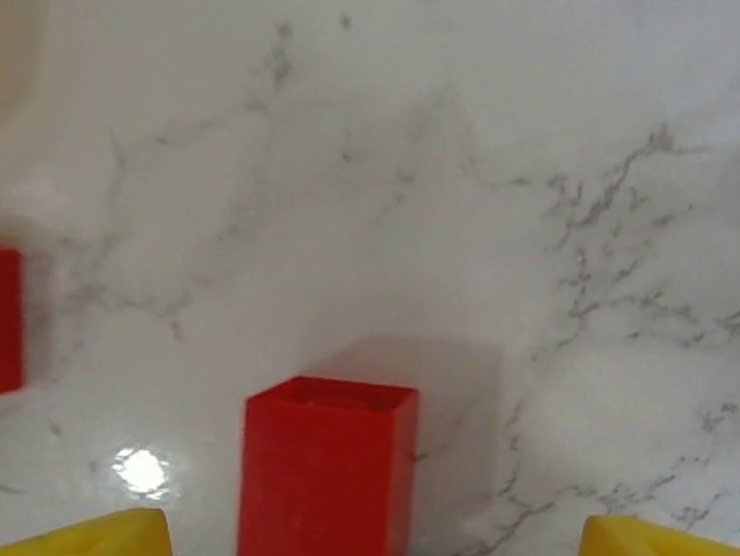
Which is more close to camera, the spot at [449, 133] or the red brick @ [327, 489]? The red brick @ [327, 489].
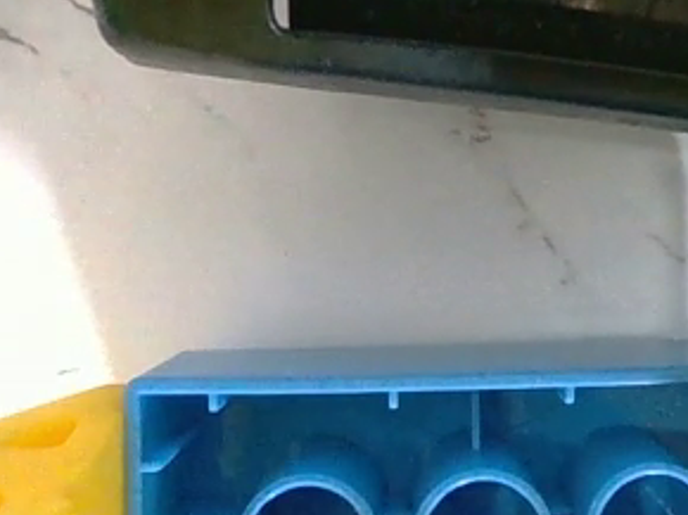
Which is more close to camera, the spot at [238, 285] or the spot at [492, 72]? The spot at [492, 72].
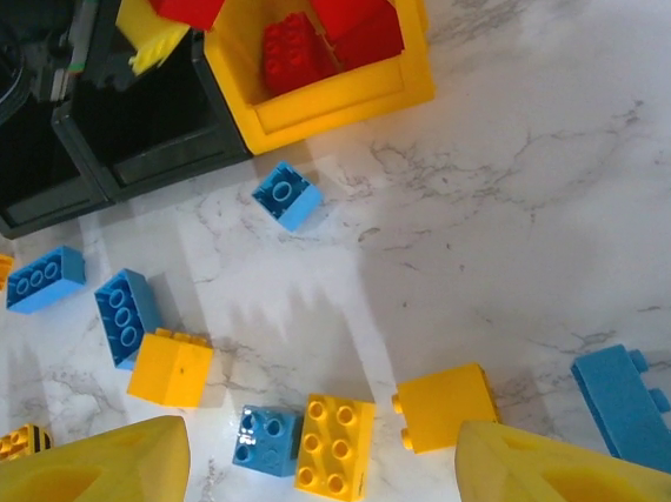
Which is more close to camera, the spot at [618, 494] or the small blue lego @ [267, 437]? The spot at [618, 494].
